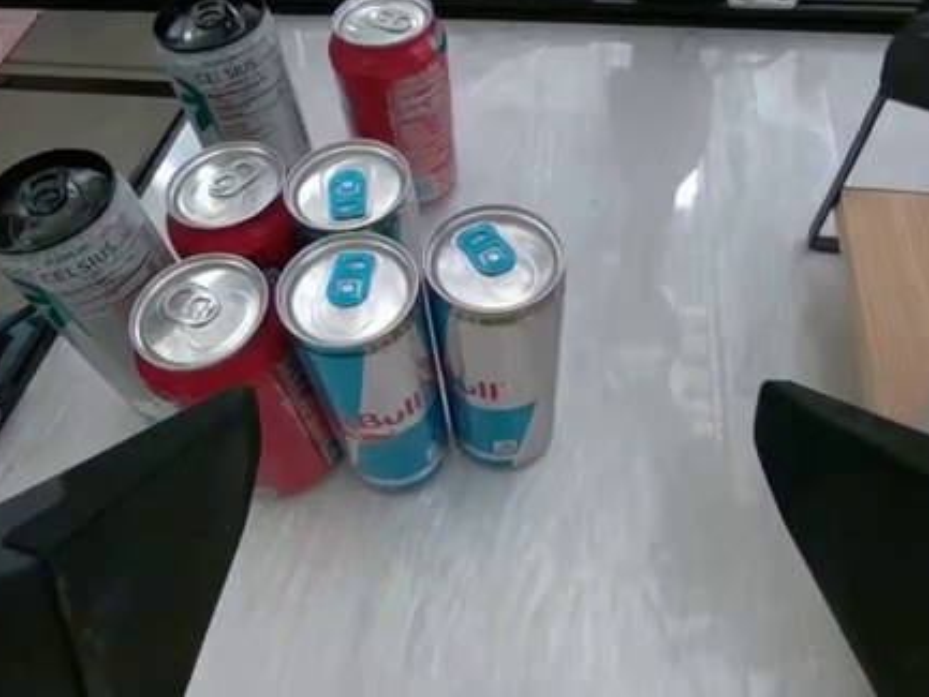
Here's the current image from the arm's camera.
If a divider were set up midway between the red can @ <389, 41> and the black-topped can @ <213, 28>, which compartment would the black-topped can @ <213, 28> end up in, from the camera's view: right or left?
(1) left
(2) right
1
Starting at the red can @ <389, 41> in the picture, which horizontal direction leads away from the black-topped can @ <213, 28>, left or right?
(1) left
(2) right
2
